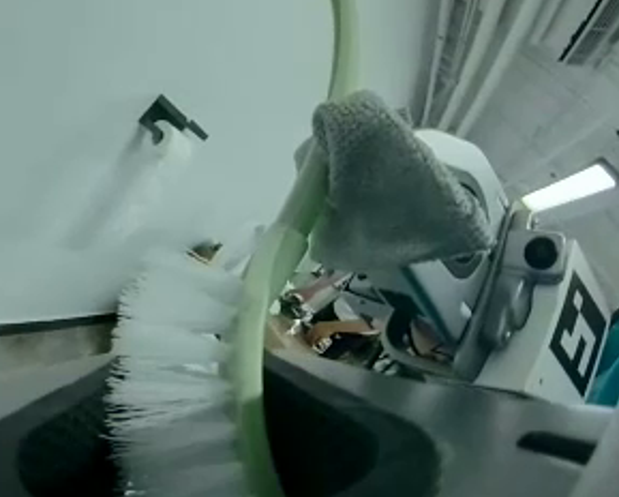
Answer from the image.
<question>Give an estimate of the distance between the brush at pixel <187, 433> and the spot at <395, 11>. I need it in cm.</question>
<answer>roughly 174.7 cm</answer>
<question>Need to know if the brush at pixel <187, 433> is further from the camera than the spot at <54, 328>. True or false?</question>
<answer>false</answer>
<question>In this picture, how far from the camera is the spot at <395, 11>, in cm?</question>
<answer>roughly 133.5 cm</answer>
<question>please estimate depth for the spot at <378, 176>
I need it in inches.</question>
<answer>roughly 4.2 in</answer>
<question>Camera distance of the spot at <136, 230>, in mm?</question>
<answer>roughly 1077 mm</answer>
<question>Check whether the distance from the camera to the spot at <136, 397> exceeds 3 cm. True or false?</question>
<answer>true</answer>
